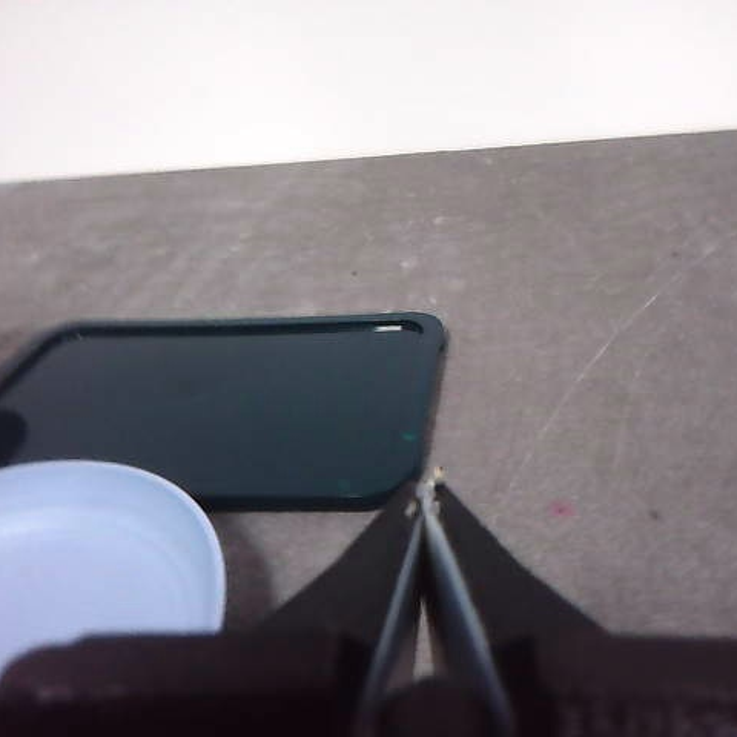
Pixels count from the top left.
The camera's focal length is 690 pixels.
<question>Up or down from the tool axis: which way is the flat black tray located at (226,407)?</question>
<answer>Down.</answer>
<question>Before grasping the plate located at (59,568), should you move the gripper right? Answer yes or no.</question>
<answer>No.</answer>
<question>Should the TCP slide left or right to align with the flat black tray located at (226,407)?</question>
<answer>Left.</answer>
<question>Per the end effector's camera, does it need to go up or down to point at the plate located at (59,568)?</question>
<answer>Down.</answer>
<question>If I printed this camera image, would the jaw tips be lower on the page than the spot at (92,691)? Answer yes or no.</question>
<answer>No.</answer>
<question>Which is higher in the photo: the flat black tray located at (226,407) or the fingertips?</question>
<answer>The flat black tray located at (226,407).</answer>
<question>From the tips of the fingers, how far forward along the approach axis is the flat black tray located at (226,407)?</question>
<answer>~231 millimeters.</answer>
